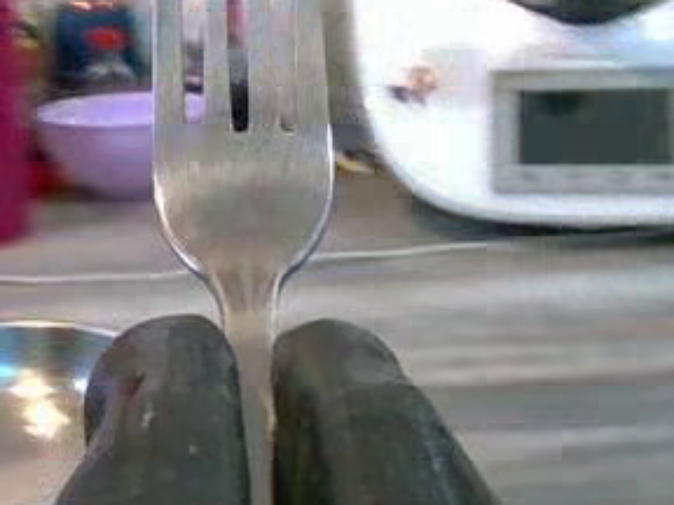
Input: The surface at (345, 431) or the fork, which one's closer?
Output: the surface at (345, 431)
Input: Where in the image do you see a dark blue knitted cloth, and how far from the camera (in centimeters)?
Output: not in view
